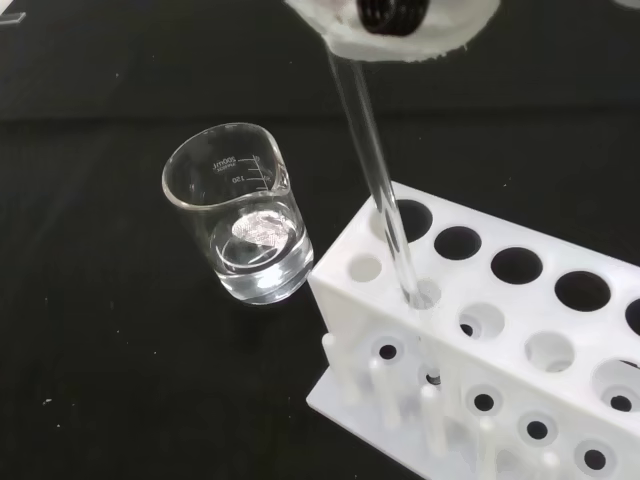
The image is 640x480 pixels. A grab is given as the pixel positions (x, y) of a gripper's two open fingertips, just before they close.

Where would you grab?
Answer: [[165, 231], [305, 168]]

